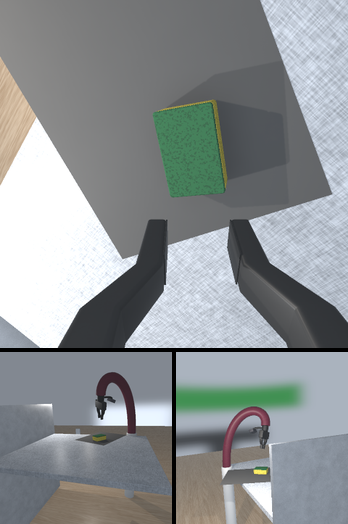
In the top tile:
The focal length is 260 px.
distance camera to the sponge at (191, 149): 11 inches.
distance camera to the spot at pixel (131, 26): 11 inches.
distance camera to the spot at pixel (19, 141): 46 inches.
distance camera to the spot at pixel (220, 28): 10 inches.
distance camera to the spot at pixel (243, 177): 12 inches.
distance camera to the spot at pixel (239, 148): 12 inches.
